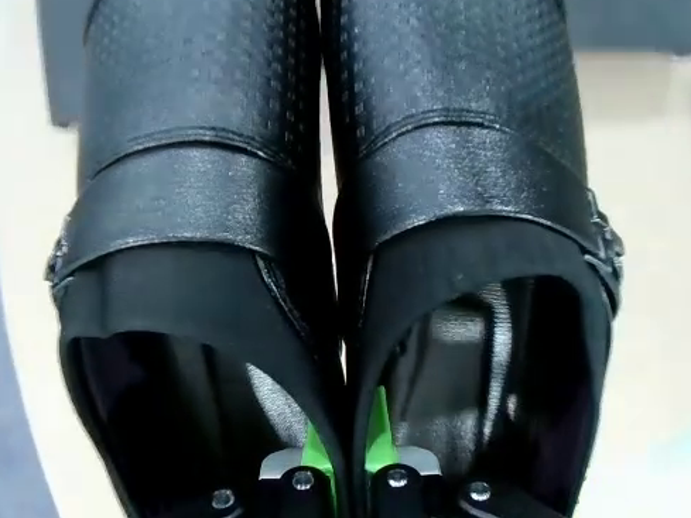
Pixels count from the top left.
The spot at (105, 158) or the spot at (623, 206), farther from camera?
the spot at (623, 206)

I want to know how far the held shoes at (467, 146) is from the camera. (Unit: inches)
4.4 in

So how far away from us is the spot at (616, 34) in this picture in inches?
14.9 in

